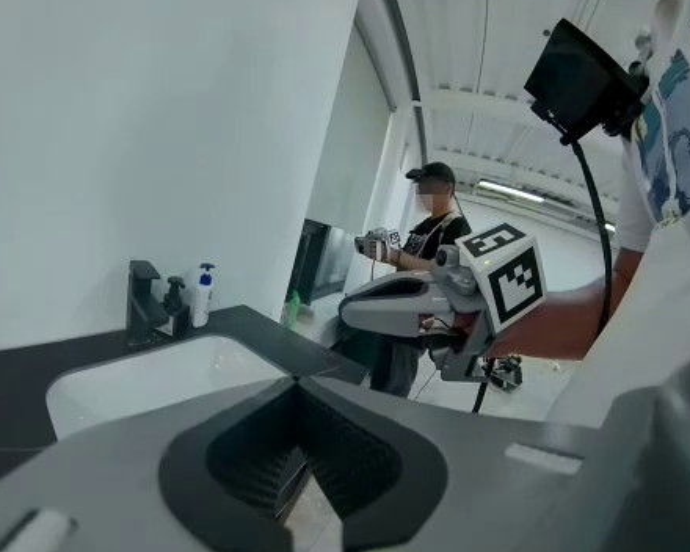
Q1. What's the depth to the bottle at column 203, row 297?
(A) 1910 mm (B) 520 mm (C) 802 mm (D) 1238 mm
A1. (B)

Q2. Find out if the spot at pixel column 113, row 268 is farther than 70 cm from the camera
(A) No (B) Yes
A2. (A)

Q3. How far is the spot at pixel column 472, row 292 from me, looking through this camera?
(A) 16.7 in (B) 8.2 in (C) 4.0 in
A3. (B)

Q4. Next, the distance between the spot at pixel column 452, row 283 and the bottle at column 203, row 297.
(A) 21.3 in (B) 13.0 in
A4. (A)

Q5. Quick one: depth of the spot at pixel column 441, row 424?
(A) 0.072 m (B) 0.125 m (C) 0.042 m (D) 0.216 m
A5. (A)

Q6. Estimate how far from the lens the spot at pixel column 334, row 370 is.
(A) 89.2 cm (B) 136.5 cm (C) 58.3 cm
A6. (C)

